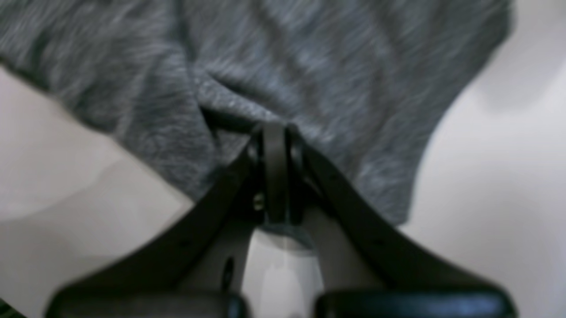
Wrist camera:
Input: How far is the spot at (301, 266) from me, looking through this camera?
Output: ~0.159 m
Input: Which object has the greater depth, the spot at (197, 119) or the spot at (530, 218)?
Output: the spot at (530, 218)
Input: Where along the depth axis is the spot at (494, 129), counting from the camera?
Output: ~0.168 m
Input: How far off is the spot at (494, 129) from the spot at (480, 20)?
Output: ~0.075 m
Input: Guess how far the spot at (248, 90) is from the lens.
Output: ~0.149 m
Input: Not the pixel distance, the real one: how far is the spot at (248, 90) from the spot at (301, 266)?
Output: ~0.117 m
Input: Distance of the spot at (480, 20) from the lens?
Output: ~0.161 m
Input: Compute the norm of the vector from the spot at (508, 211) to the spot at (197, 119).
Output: ~0.219 m
